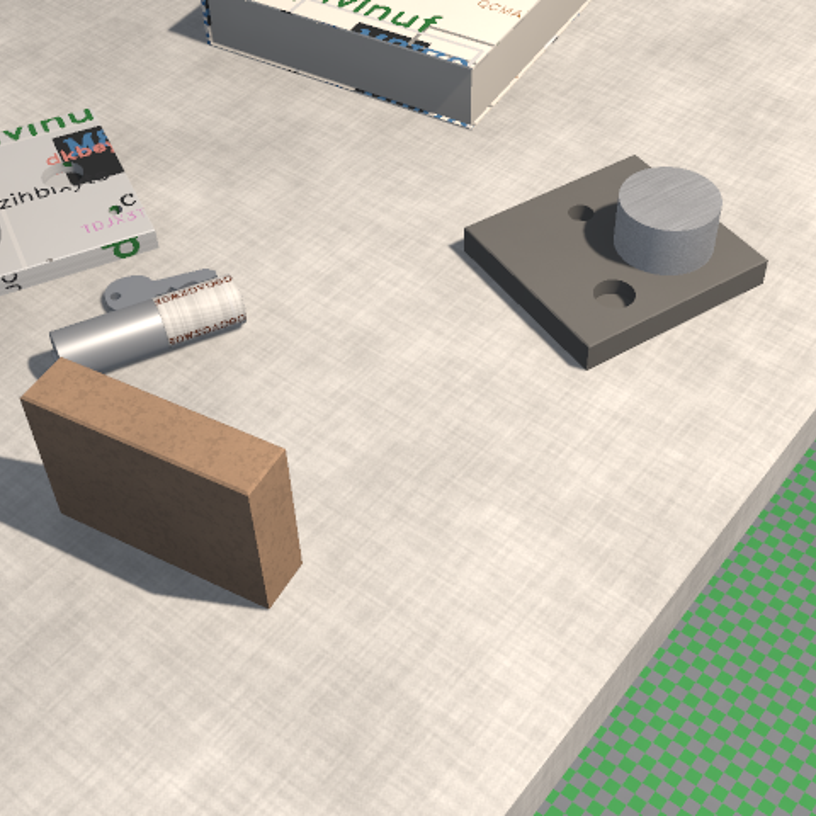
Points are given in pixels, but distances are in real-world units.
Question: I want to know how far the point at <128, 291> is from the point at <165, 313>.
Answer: 3.5 cm

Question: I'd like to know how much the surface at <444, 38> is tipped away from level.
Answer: 0 deg

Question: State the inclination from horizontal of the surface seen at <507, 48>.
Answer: 88 deg

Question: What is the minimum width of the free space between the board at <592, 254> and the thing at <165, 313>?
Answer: 8.7 cm

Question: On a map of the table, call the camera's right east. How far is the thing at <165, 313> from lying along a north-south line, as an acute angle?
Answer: 66 deg

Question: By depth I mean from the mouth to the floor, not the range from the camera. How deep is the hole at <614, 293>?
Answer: 0.7 cm

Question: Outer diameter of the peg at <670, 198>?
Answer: 3.6 cm

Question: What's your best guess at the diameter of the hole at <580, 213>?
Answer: 1.0 cm

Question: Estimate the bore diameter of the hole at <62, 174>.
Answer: 1.6 cm

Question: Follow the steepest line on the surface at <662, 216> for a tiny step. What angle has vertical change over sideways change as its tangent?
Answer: 0 deg

